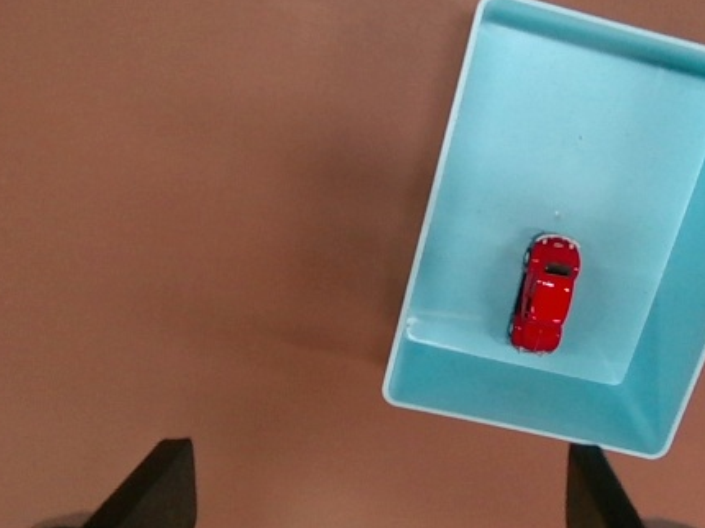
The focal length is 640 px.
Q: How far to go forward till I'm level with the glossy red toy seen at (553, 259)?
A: 37.5 centimeters
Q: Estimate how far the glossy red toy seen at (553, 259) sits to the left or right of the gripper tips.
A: Right by 12.0 centimeters
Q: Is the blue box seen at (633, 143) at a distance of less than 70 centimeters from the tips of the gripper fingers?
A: Yep
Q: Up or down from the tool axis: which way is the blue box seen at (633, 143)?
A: Up
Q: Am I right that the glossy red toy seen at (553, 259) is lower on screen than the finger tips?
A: Nope
